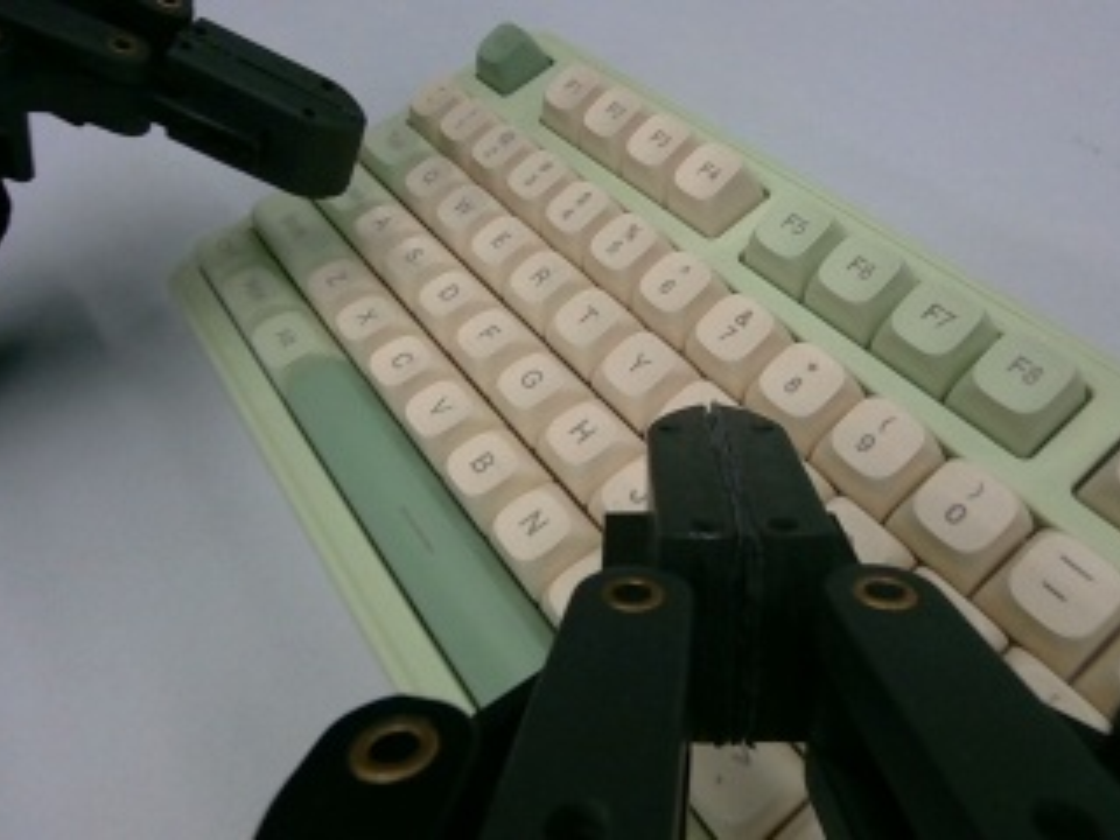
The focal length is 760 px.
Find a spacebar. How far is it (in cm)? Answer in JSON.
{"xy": [488, 624], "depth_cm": 13.8}
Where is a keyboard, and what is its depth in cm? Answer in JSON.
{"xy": [568, 271], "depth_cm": 18.0}
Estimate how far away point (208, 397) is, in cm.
22.2
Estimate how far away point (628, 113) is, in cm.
19.9
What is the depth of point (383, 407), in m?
0.18
